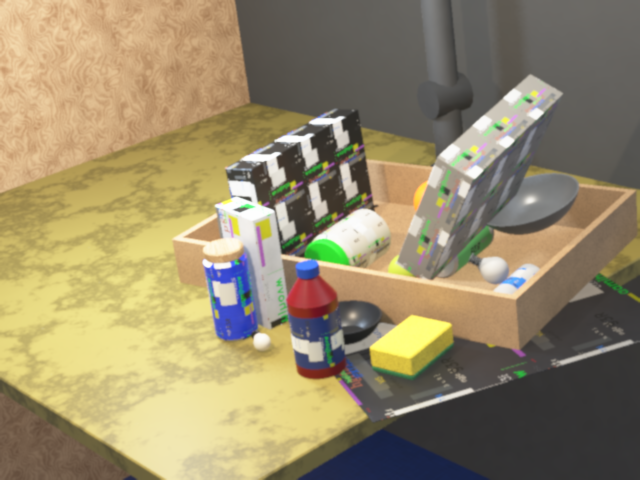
nearer to lens (the jar at [352, 241] / the spot at [69, 460]):
jar at [352, 241]
nearer to lens (the bulb at [491, 268] / the spot at [402, 228]):
bulb at [491, 268]
point-to-point distance the spot at [412, 257]–the jar at [352, 241] (m):
0.15
range to the spot at [387, 315] (m):
1.80
viewer distance to the box at [259, 256] (m):
1.79
